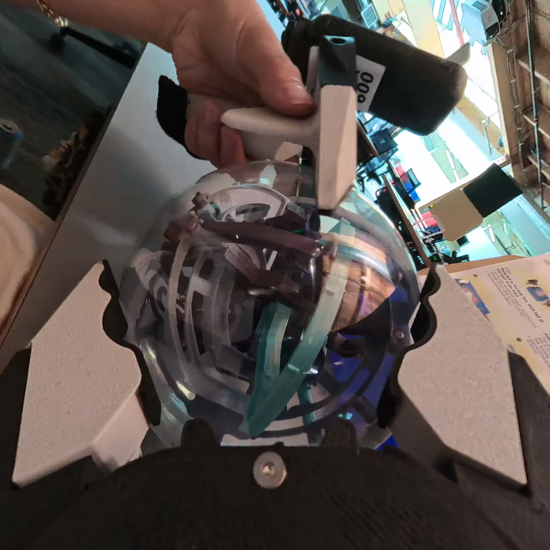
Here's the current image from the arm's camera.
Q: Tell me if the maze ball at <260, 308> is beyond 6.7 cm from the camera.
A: yes
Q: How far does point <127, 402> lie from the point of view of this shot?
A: Somewhere near 6.4 cm.
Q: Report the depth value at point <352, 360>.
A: 11.4 cm, roughly.
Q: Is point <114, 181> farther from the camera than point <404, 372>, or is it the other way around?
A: That's point <114, 181>.
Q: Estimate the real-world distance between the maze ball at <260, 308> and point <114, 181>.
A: Roughly 18.4 cm.
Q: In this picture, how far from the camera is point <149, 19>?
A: Roughly 17.8 cm from the viewpoint.
